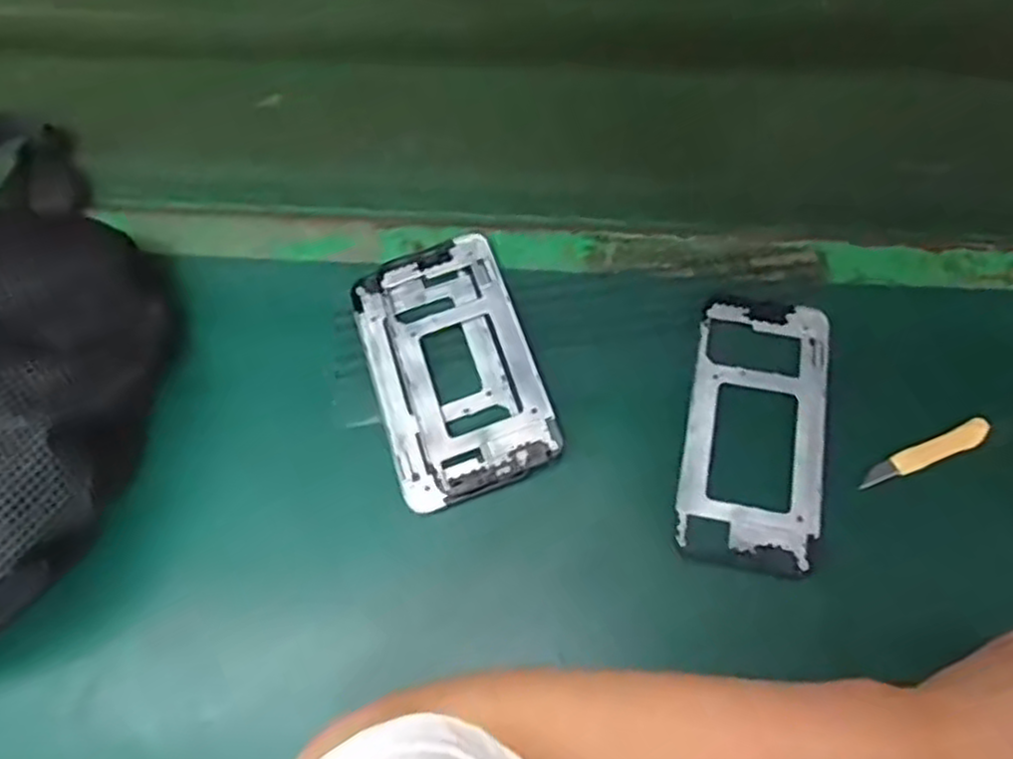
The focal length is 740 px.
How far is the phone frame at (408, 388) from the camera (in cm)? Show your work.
Opposite edges: (404, 258), (492, 490)
Actual size across the line of sight: about 15.0 cm
Size in pixels = sqrt((492 - 404)^2 + (490 - 258)^2) = 248 px
Depth = focal length * actual size / size in pixels = 740 * 15.0 / 248 = 44.8 cm
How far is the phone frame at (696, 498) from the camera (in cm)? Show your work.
Opposite edges: (765, 304), (747, 567)
Actual size across the line of sight: about 14.9 cm
Size in pixels = sqrt((765 - 747)^2 + (567 - 304)^2) = 264 px
Depth = focal length * actual size / size in pixels = 740 * 14.9 / 264 = 41.8 cm
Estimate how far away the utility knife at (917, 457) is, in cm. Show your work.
Opposite edges: (859, 485), (991, 426)
Actual size across the line of sight: about 7.9 cm
Size in pixels = sqrt((991 - 859)^2 + (485 - 426)^2) = 145 px
Depth = focal length * actual size / size in pixels = 740 * 7.9 / 145 = 40.3 cm
